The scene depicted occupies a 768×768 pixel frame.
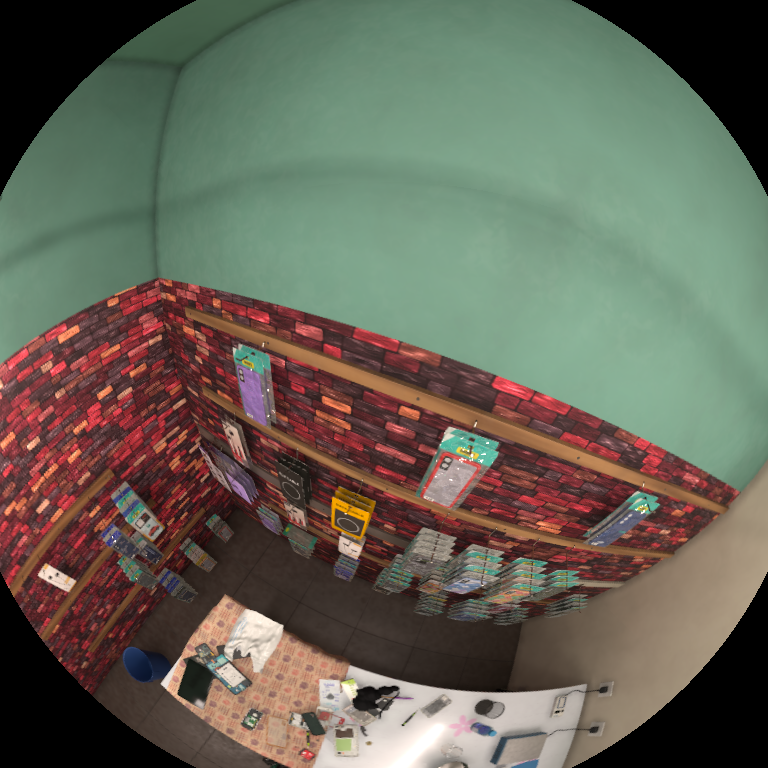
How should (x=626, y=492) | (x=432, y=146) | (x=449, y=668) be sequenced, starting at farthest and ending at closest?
1. (x=449, y=668)
2. (x=626, y=492)
3. (x=432, y=146)

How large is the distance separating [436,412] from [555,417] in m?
0.238

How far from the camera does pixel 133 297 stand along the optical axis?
1.900 feet

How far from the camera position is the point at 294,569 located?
1377 millimetres

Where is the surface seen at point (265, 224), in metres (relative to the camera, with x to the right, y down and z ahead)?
(-0.247, -0.332, 0.426)

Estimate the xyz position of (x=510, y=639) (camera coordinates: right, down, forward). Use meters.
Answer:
(0.915, 1.848, 1.032)

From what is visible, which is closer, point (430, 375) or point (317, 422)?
point (430, 375)

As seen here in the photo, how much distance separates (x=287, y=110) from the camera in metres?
0.273

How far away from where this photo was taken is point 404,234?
0.360m

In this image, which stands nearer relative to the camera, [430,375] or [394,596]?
[430,375]

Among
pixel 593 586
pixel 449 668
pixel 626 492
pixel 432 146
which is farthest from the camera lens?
pixel 449 668

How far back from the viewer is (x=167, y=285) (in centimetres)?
65.0

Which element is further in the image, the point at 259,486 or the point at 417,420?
the point at 259,486

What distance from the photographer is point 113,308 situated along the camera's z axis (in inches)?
20.10

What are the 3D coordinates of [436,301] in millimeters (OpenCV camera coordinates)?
(86, -135, 400)

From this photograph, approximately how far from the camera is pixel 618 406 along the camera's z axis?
0.347 m

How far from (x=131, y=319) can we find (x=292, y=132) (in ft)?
2.789

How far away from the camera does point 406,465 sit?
62.2 centimetres

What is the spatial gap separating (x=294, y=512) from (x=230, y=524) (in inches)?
43.27

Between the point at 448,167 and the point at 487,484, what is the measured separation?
651mm

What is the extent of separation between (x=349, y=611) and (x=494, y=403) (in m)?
1.686

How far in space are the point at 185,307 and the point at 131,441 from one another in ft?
2.201

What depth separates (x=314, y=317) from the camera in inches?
19.70
